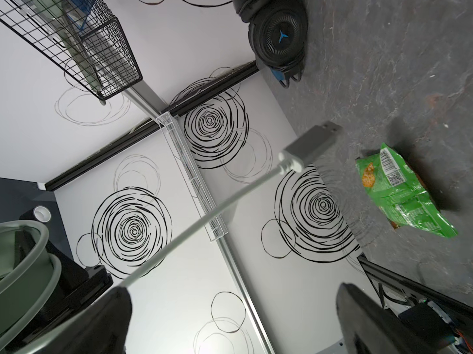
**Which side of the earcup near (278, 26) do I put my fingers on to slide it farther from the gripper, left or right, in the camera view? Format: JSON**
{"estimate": "left"}

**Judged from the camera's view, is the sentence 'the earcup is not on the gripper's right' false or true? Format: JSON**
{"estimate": "false"}

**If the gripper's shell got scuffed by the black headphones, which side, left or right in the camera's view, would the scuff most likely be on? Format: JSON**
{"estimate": "right"}

